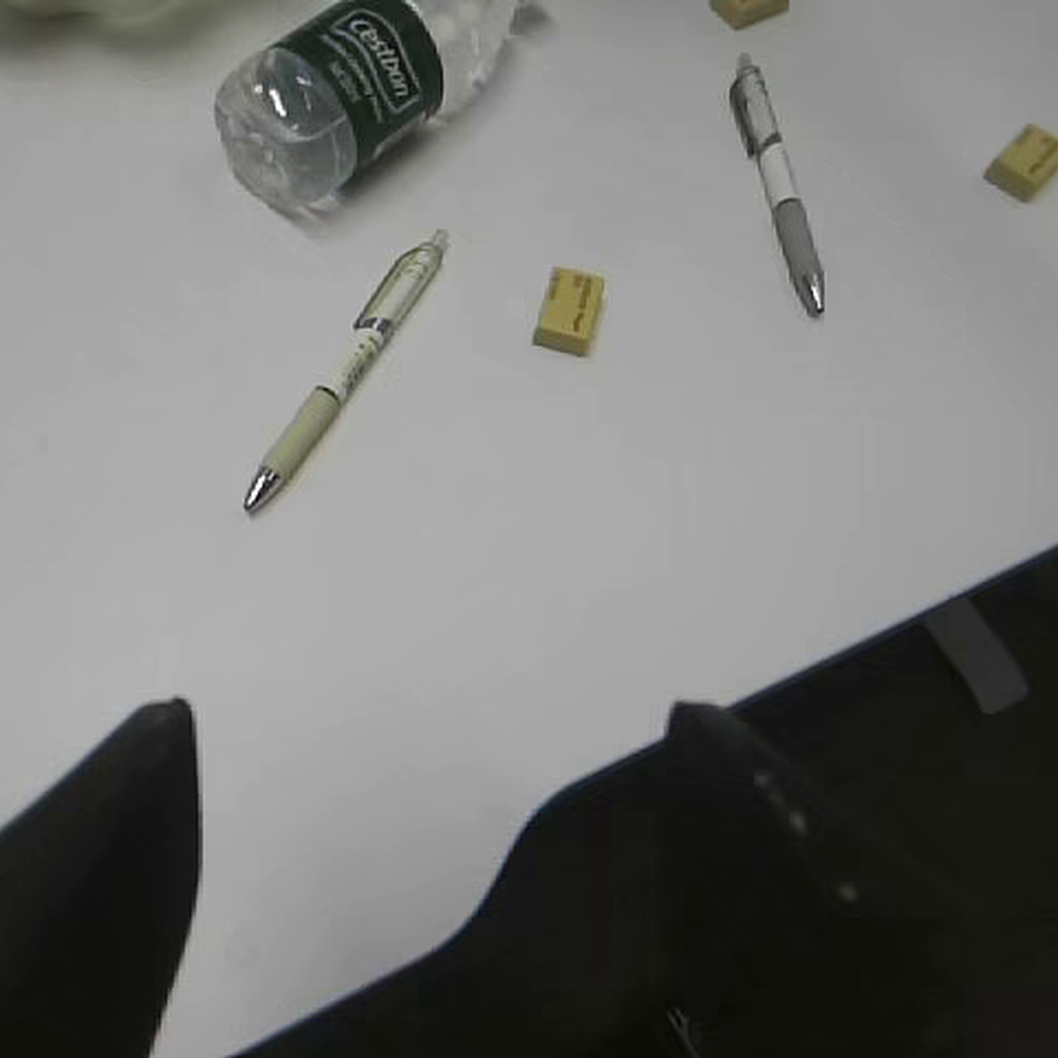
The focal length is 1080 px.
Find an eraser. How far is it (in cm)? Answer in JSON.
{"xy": [1030, 159], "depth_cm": 46.1}
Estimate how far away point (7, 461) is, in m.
0.387
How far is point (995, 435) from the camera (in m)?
0.407
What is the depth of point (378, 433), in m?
0.399
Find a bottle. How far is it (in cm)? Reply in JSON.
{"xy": [316, 104], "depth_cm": 41.3}
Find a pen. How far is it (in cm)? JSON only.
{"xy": [417, 265], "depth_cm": 42.9}
